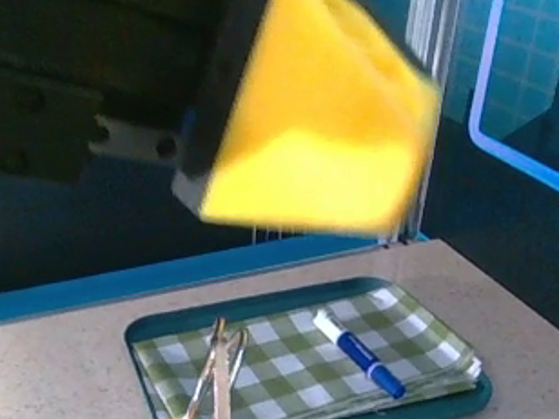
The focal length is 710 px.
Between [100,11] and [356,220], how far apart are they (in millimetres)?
75

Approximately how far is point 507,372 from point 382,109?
63.7 centimetres

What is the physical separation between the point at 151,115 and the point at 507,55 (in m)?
0.697

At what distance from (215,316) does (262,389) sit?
11.5cm

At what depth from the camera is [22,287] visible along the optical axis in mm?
791

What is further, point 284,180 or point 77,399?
point 77,399

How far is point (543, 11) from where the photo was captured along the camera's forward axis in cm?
74.4

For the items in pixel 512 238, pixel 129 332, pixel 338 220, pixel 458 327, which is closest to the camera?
pixel 338 220

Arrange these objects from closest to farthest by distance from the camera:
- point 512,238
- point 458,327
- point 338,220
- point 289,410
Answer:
point 338,220
point 289,410
point 458,327
point 512,238

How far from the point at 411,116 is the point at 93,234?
724 millimetres

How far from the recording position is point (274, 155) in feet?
0.472

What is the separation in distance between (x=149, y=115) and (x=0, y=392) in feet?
1.759

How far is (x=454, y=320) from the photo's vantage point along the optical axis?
777mm

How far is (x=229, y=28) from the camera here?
0.162 meters

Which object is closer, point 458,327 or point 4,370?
point 4,370

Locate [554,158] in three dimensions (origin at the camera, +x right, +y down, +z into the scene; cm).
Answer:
(28.1, -5.2, 75.6)

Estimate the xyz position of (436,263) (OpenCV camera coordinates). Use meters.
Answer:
(0.189, 0.067, 0.881)

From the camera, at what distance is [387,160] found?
0.120 m

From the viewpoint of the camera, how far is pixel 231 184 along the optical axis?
0.155 m

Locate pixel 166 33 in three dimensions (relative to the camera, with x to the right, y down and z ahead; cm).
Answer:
(-2.6, -4.1, 16.4)

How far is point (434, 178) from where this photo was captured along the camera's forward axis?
0.935 meters

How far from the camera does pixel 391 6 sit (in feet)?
2.798

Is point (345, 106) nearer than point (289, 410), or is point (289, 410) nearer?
point (345, 106)
